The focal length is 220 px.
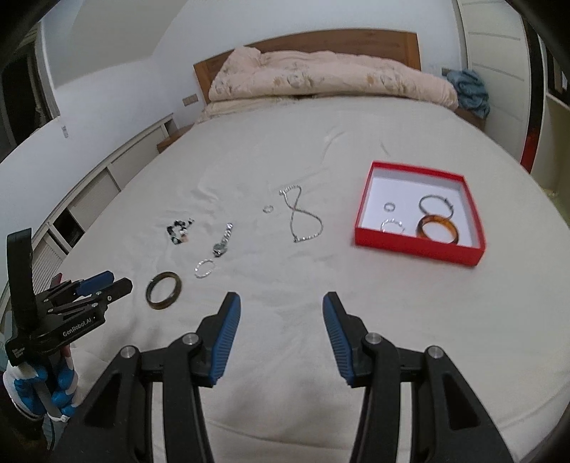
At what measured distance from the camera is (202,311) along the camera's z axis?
28.7 centimetres

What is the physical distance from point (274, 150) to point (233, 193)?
0.226 metres

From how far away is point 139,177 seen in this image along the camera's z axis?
86.4 centimetres

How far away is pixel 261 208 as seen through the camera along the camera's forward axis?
426 mm

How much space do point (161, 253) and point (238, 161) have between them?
36.7 cm

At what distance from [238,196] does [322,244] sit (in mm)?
242

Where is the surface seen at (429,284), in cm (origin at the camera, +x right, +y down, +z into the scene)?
(19.2, 5.9, 23.6)

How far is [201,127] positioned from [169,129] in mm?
888

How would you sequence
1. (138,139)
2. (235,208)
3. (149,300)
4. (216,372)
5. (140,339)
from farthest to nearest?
(138,139) > (235,208) > (149,300) > (140,339) > (216,372)

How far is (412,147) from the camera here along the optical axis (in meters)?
0.499

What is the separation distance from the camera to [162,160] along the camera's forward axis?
932 millimetres

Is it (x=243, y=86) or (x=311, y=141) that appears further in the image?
(x=243, y=86)

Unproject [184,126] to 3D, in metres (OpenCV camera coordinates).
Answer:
(-0.993, -1.156, 1.857)

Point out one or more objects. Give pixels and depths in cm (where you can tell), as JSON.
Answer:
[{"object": "red box", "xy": [417, 245], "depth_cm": 25.8}, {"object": "amber bangle", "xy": [438, 227]}]

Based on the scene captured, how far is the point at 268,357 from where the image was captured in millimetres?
225

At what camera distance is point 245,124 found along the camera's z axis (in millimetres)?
946

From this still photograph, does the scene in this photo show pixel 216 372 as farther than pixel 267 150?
No

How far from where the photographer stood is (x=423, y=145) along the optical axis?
1.644 feet
